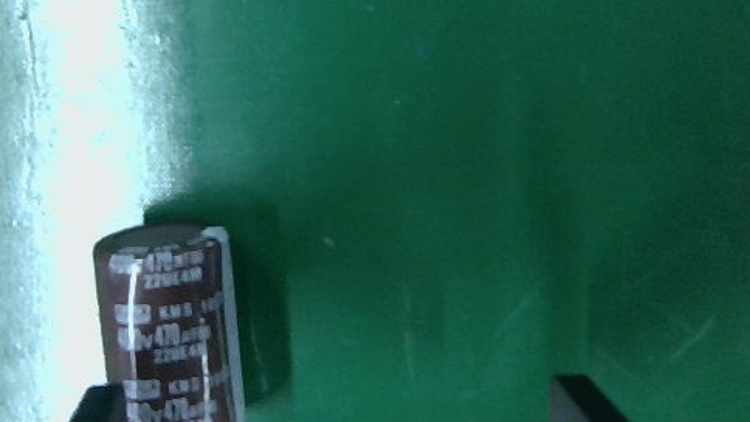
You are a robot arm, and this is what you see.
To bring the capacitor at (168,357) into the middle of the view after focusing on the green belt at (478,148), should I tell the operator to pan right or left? left
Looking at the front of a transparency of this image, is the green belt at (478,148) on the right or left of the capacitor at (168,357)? right
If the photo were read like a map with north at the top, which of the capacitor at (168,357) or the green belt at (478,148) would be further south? the capacitor
